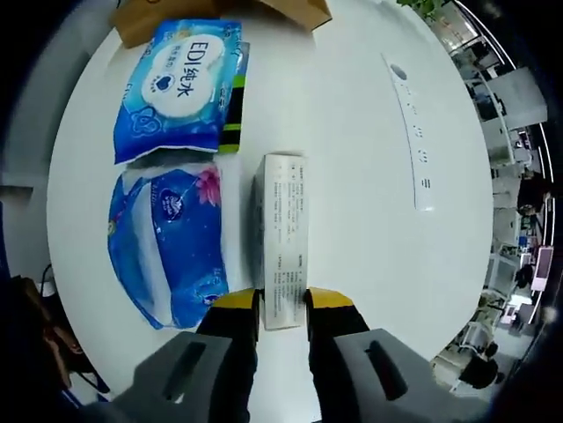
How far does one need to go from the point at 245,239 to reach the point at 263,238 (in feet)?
0.20

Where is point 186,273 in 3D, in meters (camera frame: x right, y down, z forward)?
(-0.060, 0.041, 0.100)

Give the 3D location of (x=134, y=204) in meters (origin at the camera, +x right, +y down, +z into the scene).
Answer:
(-0.101, -0.003, 0.096)

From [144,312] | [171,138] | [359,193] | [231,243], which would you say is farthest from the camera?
[359,193]

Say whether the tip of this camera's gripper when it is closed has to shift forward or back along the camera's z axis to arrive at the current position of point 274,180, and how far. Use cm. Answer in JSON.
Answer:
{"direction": "back", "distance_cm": 1.9}

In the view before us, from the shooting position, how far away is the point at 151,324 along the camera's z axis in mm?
91

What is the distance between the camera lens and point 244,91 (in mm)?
166

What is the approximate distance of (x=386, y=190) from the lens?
19.9 cm

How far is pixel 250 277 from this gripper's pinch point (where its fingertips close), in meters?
0.06

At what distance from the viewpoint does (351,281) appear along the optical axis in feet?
0.62

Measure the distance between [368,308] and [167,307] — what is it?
0.723 feet

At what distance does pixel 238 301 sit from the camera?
3.62 inches

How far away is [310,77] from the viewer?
18.2cm

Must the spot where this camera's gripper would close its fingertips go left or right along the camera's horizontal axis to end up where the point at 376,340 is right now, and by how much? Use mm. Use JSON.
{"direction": "right", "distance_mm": 25}

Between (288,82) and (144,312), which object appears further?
(288,82)

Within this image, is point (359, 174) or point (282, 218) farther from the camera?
point (359, 174)

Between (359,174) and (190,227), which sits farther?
(359,174)

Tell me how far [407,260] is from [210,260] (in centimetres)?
24.3

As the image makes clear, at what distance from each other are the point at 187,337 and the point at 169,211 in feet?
0.24

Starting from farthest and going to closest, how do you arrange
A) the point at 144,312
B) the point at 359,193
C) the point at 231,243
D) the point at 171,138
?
the point at 359,193
the point at 231,243
the point at 171,138
the point at 144,312

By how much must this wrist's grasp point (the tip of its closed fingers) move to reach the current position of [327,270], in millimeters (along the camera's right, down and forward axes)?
(36, 10, 54)

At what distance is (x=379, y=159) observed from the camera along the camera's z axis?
0.20 metres

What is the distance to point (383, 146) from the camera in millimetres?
200

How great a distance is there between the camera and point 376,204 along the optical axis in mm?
195

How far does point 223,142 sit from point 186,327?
0.16m

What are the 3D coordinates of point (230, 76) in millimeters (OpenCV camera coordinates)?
(-47, -117, 129)

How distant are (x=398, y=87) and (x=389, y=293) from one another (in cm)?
31.9
